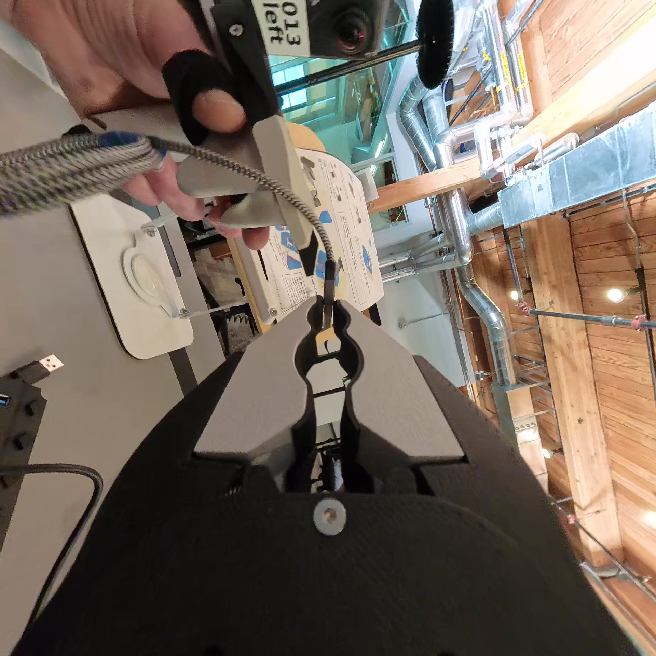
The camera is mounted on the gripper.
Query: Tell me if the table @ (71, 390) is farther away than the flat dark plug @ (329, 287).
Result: Yep.
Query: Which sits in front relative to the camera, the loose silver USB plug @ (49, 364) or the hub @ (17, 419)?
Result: hub
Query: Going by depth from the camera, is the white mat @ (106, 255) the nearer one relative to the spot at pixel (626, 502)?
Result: Yep.
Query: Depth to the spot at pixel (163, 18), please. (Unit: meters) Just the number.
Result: 0.129
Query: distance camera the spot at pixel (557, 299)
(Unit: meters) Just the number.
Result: 2.792
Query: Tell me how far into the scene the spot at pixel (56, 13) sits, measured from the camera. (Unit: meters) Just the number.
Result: 0.134
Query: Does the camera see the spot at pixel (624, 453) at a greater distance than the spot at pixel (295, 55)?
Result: Yep.
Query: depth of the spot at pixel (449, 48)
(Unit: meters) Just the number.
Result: 1.375
